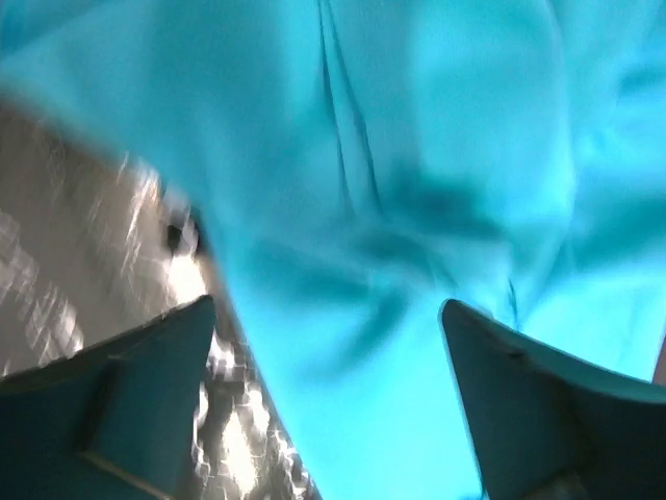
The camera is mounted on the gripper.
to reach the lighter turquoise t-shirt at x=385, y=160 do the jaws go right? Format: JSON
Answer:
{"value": true}
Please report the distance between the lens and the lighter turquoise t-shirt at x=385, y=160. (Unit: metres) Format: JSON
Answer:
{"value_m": 0.156}
